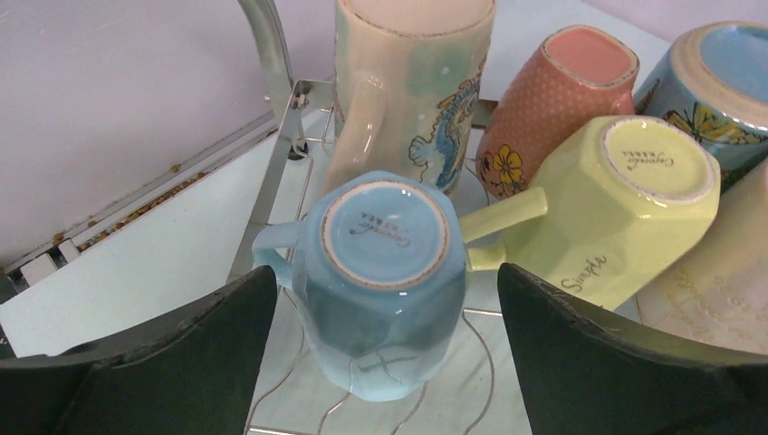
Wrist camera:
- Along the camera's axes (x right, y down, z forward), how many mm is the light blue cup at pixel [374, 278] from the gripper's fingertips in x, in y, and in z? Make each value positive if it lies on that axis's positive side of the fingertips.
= (-2, 3, -15)
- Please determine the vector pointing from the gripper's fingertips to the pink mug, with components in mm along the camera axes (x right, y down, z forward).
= (100, -89, 56)
